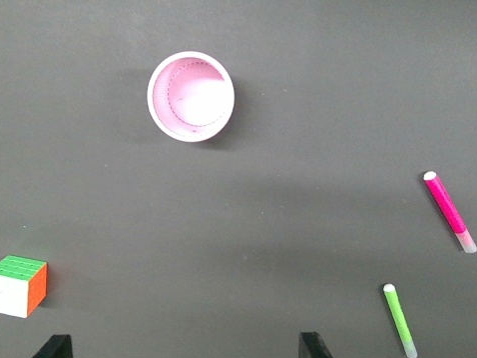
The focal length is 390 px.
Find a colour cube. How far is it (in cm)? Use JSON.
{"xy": [17, 284], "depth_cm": 52.6}
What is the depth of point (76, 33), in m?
0.474
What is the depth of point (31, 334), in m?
0.619
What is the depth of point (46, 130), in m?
0.514
